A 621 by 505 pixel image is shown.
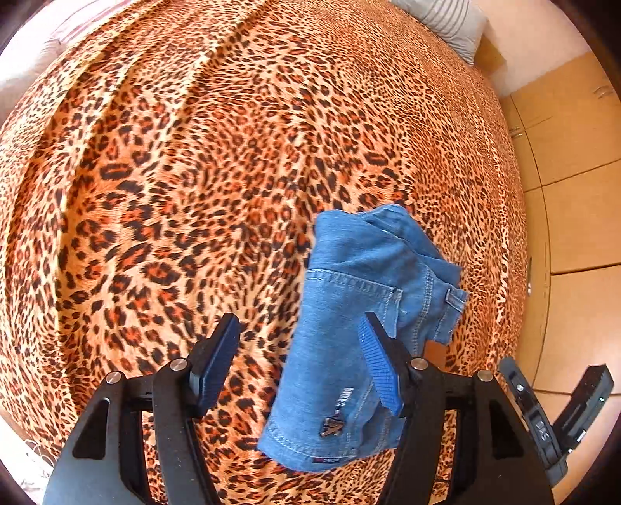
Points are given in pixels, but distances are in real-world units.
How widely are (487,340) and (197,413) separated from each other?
45.2 centimetres

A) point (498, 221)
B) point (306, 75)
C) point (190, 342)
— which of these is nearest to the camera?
point (190, 342)

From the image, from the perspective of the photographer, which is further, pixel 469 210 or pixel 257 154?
pixel 469 210

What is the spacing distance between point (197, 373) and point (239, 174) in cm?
18.2

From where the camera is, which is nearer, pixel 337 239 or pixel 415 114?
pixel 337 239

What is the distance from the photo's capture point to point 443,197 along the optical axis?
0.971 feet

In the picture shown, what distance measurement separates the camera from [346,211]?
233 mm

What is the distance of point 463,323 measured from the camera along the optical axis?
11.12 inches

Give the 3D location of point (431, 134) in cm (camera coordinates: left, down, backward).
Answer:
(-21.0, -19.9, -30.9)

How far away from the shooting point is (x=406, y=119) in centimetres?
29.4

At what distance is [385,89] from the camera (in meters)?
0.294

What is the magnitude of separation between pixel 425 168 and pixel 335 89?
0.164m

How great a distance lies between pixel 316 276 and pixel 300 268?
0.039 metres

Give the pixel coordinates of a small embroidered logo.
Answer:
[329, 422]

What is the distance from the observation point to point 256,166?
0.700 ft

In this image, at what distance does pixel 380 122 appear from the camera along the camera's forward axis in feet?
0.886

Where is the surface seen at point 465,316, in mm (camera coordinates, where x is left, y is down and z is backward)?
(-242, 88, -285)

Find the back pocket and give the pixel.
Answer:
[349, 303]

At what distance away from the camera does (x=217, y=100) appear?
8.24 inches
